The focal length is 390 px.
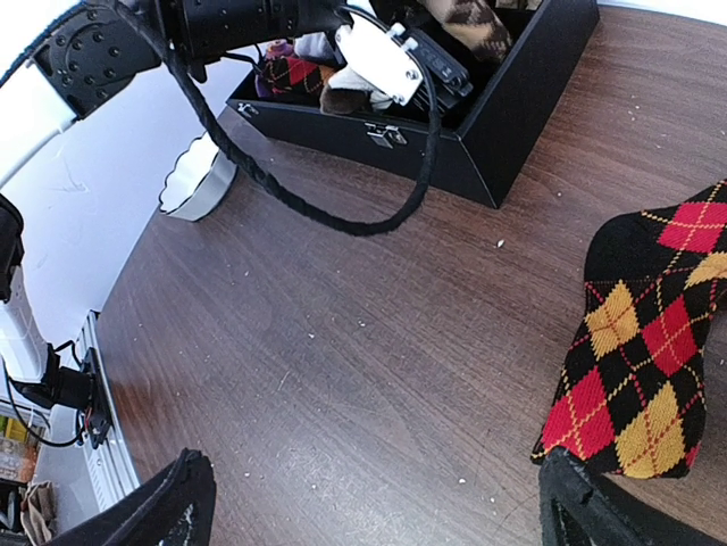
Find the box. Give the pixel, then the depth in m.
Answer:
(500, 137), 0.223 m

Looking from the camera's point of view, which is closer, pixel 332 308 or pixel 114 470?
pixel 332 308

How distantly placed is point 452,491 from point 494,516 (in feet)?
0.098

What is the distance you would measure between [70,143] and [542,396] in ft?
2.453

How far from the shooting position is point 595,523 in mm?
61

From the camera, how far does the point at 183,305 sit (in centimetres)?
43.1

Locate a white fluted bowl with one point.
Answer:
(199,175)

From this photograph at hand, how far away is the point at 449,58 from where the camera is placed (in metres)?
0.199

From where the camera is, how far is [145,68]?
0.173 meters

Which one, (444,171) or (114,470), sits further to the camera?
(114,470)

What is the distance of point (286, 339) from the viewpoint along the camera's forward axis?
0.314m

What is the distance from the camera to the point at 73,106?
0.172m

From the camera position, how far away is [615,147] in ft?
0.728

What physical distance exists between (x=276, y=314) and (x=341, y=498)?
0.547ft

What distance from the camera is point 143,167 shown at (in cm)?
61.9

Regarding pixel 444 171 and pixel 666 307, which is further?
pixel 444 171

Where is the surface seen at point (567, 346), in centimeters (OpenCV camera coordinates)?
(11.2, 4.3, 19.7)

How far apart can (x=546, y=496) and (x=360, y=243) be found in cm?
24.8

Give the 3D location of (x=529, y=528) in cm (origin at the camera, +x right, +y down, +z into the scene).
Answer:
(8.7, 14.0, 16.5)
